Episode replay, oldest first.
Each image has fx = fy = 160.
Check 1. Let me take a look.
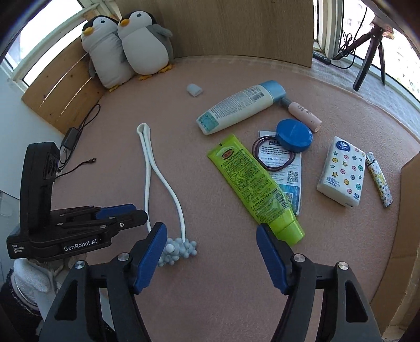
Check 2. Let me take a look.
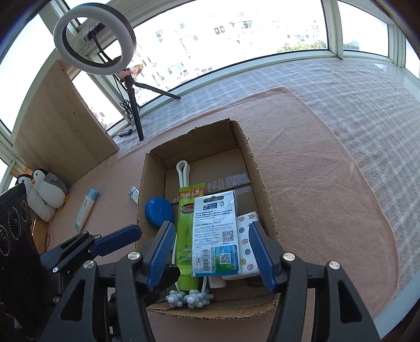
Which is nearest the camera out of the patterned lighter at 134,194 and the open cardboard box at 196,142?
the open cardboard box
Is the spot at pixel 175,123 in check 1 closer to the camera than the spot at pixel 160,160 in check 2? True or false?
true
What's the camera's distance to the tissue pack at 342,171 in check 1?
0.138 m
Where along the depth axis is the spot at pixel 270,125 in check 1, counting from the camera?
0.213 m
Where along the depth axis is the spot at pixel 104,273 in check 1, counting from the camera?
0.060 m
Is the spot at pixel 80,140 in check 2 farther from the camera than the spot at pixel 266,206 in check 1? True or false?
true
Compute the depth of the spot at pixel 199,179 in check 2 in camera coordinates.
0.282 m
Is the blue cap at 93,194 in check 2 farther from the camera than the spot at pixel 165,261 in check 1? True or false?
true
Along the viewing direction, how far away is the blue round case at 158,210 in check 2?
0.239 m
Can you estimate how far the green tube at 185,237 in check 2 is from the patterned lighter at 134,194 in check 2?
0.174 m
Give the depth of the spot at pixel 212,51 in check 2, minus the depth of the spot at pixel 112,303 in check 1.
0.381 m
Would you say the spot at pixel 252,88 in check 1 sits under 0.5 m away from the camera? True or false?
true
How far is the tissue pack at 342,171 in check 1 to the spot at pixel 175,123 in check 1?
0.258 m
